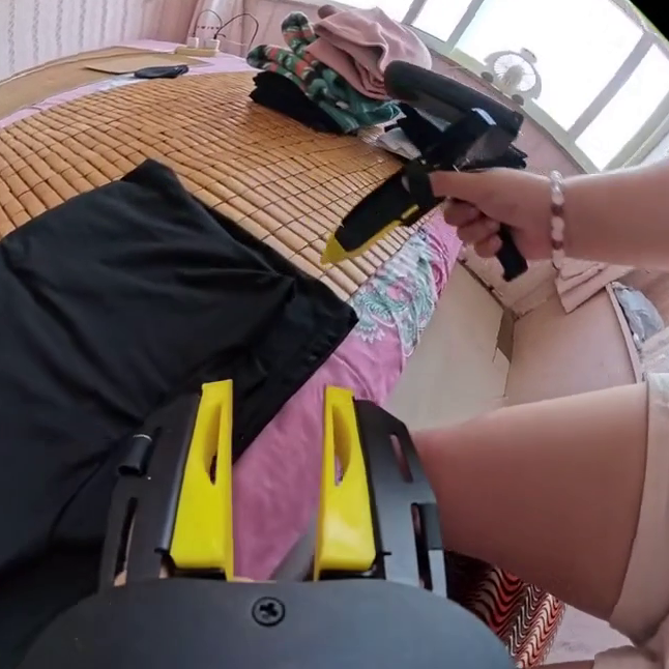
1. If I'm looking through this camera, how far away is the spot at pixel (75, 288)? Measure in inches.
The depth is 8.6 in.
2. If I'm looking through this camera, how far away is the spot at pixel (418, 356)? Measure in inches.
The depth is 51.7 in.
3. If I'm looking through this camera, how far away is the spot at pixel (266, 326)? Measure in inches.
The depth is 11.6 in.
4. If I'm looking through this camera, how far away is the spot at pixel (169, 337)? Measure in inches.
The depth is 9.8 in.
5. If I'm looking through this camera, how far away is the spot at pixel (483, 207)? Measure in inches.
The depth is 8.7 in.
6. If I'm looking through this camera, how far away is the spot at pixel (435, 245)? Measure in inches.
The depth is 22.8 in.
